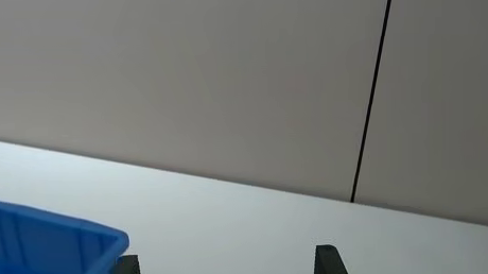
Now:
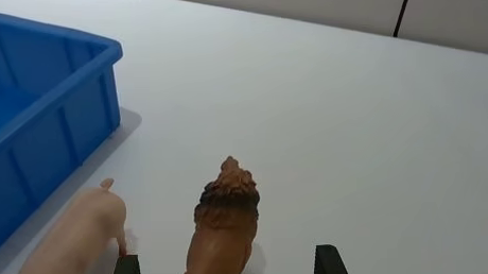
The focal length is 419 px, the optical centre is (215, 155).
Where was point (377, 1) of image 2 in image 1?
[333, 173]
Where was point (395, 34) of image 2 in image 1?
[352, 199]
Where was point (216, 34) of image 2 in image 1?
[200, 204]
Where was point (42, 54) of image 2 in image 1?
[56, 240]
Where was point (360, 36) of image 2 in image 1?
[323, 202]
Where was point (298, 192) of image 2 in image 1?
out of view
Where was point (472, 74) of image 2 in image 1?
[419, 236]
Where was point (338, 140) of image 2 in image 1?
out of view
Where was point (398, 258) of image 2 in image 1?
out of view
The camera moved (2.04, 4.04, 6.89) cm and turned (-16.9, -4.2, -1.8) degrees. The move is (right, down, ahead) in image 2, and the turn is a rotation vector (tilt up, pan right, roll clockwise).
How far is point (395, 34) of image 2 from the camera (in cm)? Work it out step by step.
Match in image 1: (352, 199)
Lens distortion: small
Corrected for the turn = (352, 199) rotated by (16.9, 4.2, 1.8) degrees = (389, 79)
Shift in y = 79 - 34 = 45 px
Pixels from centre = 79 - 155 = -76 px
Depth = (focal length * move down - pixels from centre * move ahead) / shift = (419 * 4.04 - (-76) * 6.89) / 45 = (1692.76 - (-523.64)) / 45 = 2216.4 / 45 = 49.3 cm
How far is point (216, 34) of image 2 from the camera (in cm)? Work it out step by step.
Match in image 1: (200, 204)
Lens distortion: small
Corrected for the turn = (200, 204) rotated by (16.9, 4.2, 1.8) degrees = (231, 79)
Shift in y = 79 - 34 = 45 px
Pixels from centre = 79 - 155 = -76 px
Depth = (focal length * move down - pixels from centre * move ahead) / shift = (419 * 4.04 - (-76) * 6.89) / 45 = (1692.76 - (-523.64)) / 45 = 2216.4 / 45 = 49.3 cm
